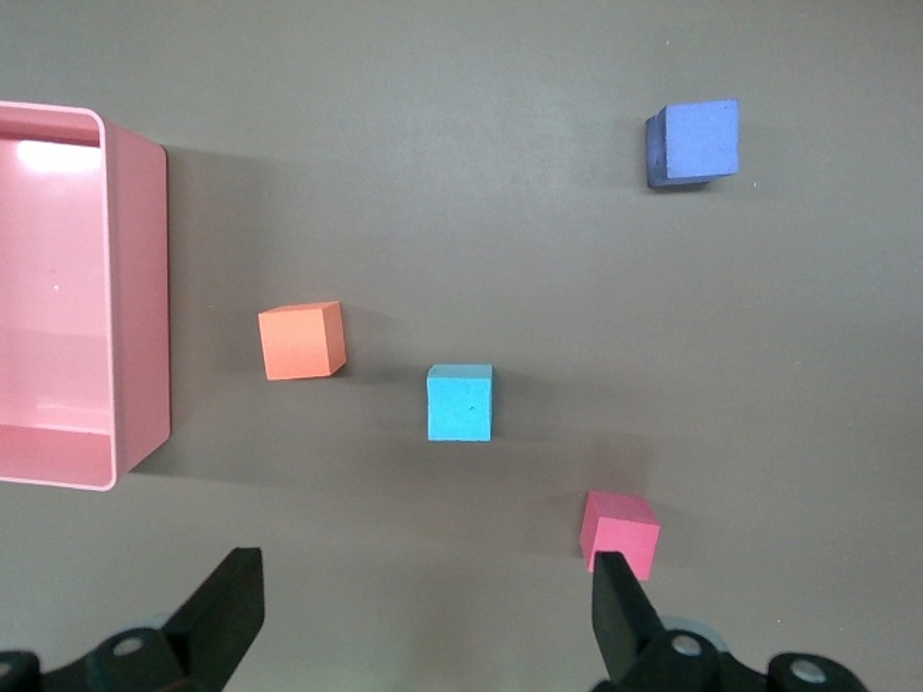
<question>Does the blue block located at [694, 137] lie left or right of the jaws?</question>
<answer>right</answer>
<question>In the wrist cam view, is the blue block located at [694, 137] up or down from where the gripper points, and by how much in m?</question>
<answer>up by 0.213</answer>
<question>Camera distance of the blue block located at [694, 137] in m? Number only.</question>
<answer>0.458</answer>
